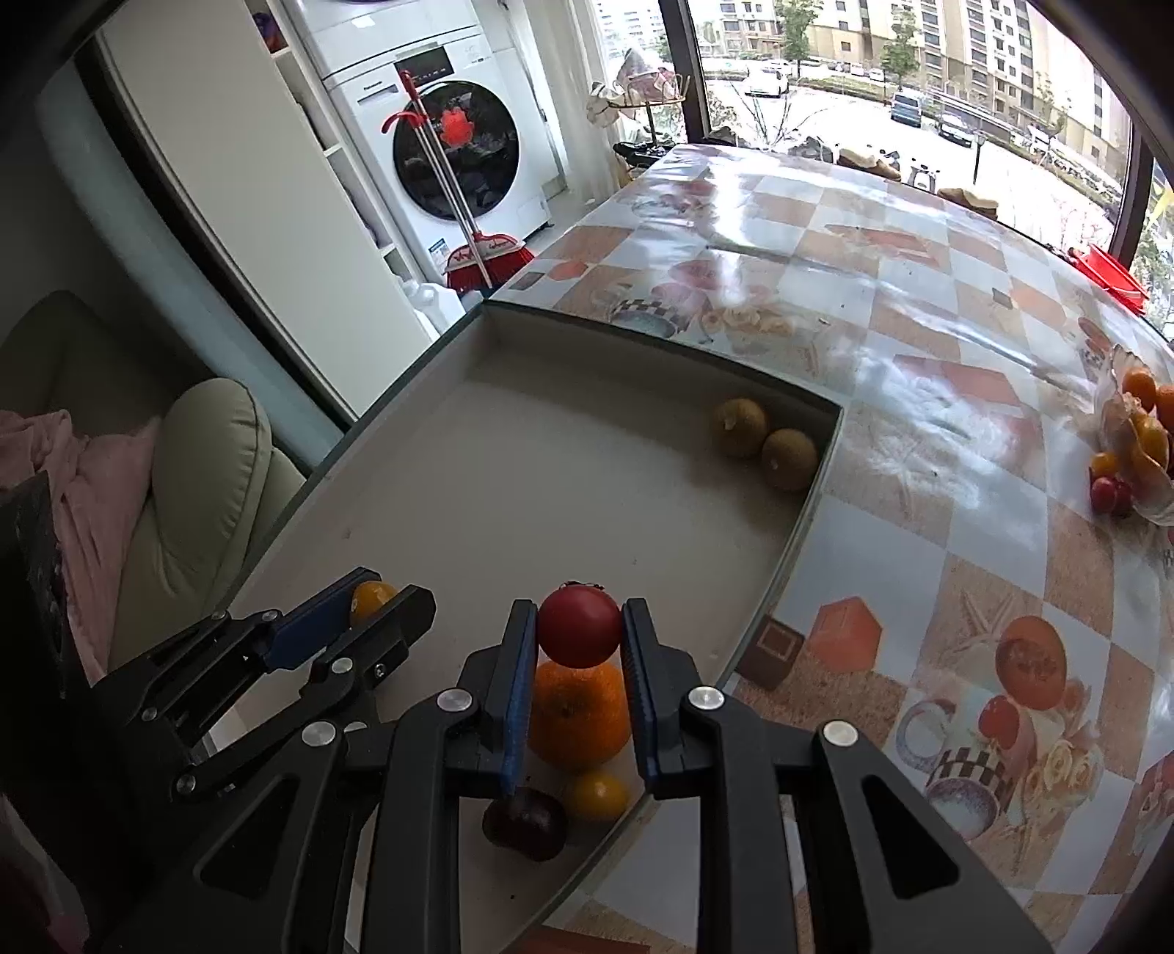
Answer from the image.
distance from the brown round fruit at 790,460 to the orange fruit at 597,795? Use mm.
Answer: about 143 mm
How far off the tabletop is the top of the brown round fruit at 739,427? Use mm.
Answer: about 27 mm
